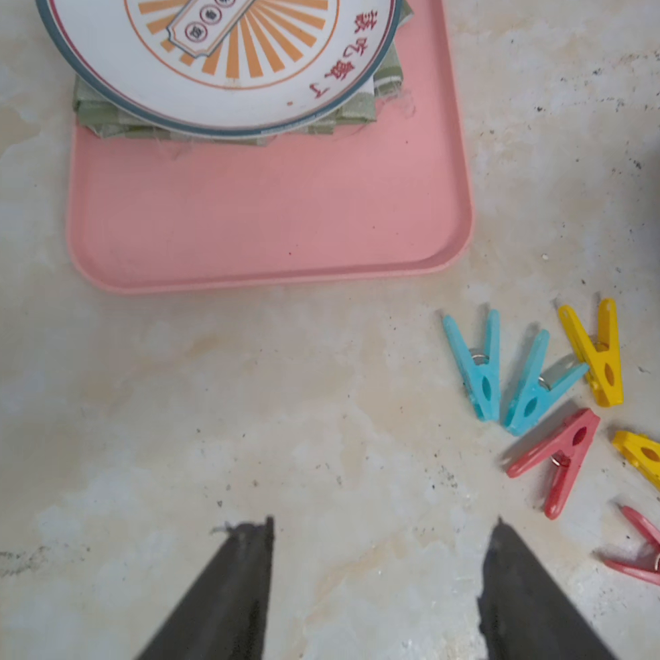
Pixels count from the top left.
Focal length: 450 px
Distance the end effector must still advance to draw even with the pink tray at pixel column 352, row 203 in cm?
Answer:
approximately 18.8 centimeters
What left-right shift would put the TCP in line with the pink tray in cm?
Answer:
left 0.4 centimeters
